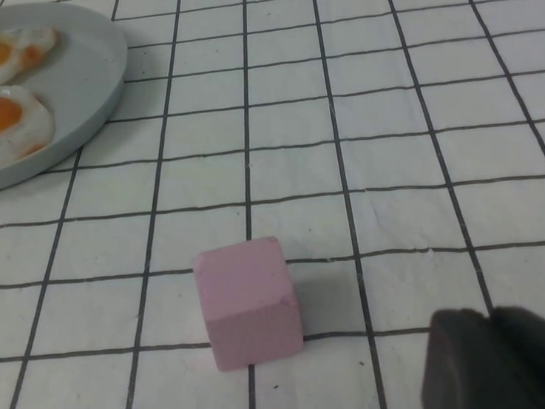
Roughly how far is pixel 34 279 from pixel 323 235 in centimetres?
13.8

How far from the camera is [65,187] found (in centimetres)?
35.5

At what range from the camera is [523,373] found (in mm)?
97

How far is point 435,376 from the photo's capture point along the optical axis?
0.10 meters

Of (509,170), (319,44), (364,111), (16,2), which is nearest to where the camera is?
(509,170)

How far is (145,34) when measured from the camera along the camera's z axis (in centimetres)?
46.0

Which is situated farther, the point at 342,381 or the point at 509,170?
the point at 509,170

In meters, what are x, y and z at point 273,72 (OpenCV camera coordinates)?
(0.001, -0.081, 0.410)

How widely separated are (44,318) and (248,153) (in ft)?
0.44

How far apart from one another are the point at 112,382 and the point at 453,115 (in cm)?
22.0

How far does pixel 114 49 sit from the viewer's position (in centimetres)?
43.0

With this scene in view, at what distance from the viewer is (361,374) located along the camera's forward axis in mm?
261

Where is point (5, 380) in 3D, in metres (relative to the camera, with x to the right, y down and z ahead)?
(-0.111, 0.074, 0.273)

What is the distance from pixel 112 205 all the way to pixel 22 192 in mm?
56

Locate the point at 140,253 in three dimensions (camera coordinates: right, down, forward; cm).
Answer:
(-6.3, 2.3, 31.6)

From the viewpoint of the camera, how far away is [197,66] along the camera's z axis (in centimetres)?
42.4

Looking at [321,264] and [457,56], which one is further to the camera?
[457,56]

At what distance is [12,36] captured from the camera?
1.489 ft

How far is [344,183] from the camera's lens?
0.34 metres

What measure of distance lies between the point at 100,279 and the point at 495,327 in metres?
0.23

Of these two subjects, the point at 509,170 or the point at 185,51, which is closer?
the point at 509,170

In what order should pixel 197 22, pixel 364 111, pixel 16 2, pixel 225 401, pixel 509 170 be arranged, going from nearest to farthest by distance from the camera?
pixel 225 401
pixel 509 170
pixel 364 111
pixel 197 22
pixel 16 2

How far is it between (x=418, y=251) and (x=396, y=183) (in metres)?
0.04
